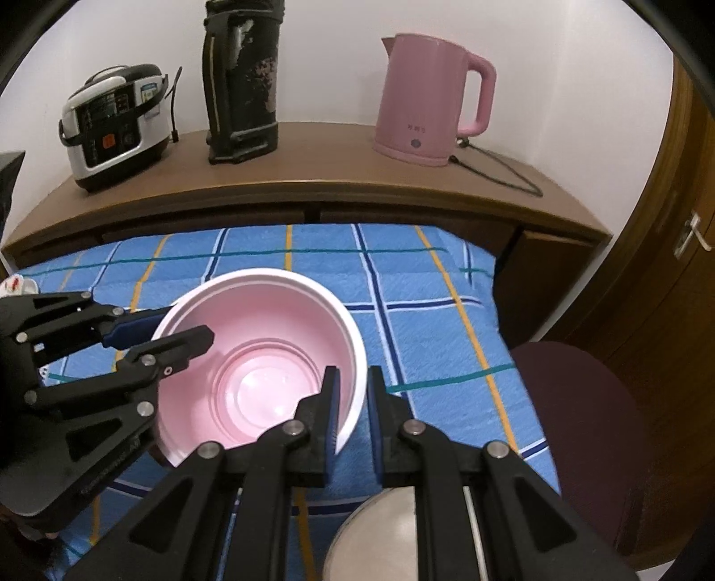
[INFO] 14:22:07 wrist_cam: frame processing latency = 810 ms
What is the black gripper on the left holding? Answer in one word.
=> Bowl
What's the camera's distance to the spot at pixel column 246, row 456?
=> 7.0 cm
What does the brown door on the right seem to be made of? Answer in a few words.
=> Brown wood
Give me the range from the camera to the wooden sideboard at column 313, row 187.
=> 31.0 cm
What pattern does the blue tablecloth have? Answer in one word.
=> Checked
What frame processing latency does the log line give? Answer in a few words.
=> 810 ms
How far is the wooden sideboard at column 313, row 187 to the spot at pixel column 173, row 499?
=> 32.8 cm
